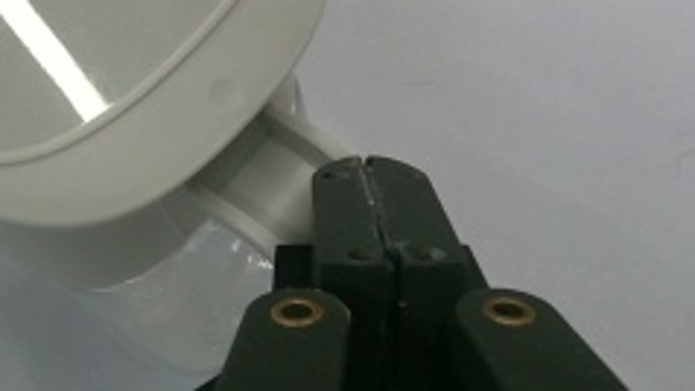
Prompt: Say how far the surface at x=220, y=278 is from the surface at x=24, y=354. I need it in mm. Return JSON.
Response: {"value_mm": 66}

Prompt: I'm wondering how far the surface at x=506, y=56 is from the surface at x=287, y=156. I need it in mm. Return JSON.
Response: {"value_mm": 139}

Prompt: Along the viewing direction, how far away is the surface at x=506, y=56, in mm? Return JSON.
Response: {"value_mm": 224}

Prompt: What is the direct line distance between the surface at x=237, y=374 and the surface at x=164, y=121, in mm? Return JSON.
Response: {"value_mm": 38}

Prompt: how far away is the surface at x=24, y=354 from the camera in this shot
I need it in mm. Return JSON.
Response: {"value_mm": 193}

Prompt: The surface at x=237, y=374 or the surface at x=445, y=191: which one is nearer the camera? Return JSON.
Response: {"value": "surface at x=237, y=374"}

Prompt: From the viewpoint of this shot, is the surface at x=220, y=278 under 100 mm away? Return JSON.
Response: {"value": false}

